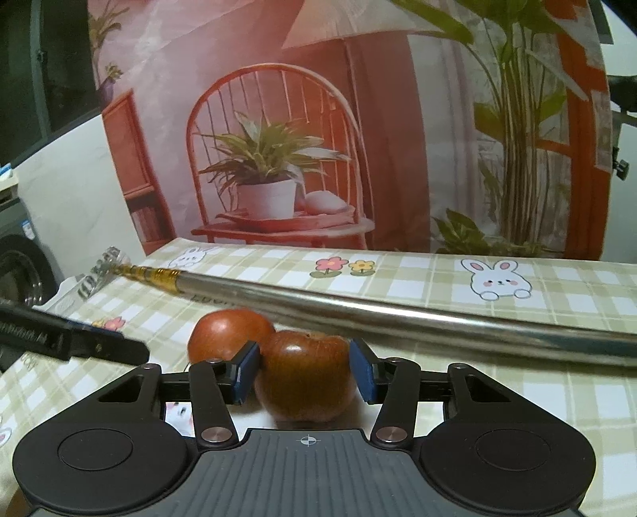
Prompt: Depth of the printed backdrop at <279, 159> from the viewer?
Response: Roughly 0.571 m.

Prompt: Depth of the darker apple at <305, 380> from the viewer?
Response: Roughly 0.131 m.

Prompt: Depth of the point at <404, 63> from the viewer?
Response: Roughly 0.383 m.

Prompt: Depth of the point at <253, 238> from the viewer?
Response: Roughly 0.704 m.

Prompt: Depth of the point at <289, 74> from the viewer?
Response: Roughly 0.461 m.

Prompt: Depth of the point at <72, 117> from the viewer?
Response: Roughly 1.014 m.

